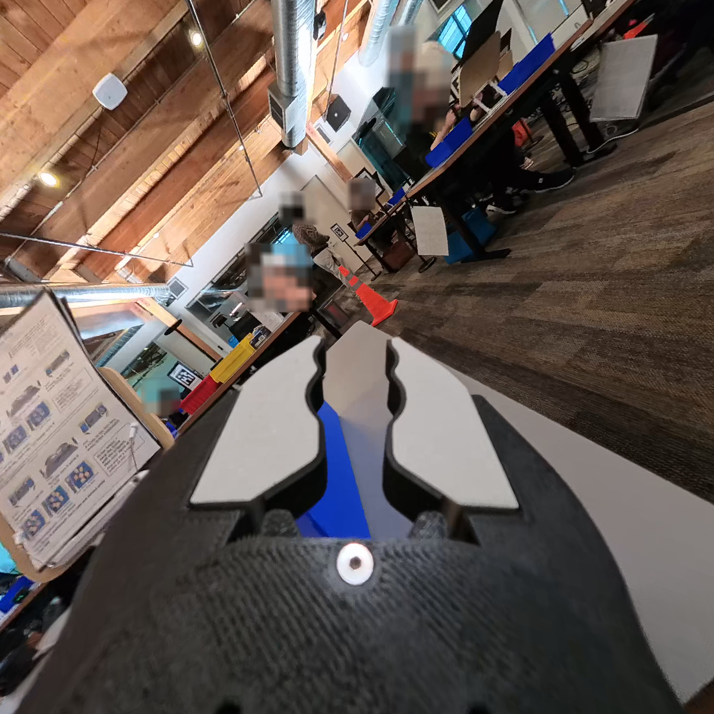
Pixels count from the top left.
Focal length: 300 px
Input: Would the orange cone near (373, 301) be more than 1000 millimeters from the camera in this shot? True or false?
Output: True.
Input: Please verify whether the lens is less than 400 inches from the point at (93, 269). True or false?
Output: True.
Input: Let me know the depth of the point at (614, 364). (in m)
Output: Approx. 0.985 meters.
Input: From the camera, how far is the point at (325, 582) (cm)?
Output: Approx. 4.8 centimeters.
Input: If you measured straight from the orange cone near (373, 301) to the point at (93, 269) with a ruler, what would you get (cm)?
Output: Approx. 482.4 centimeters.
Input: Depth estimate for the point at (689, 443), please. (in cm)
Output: Approx. 71.0 centimeters.
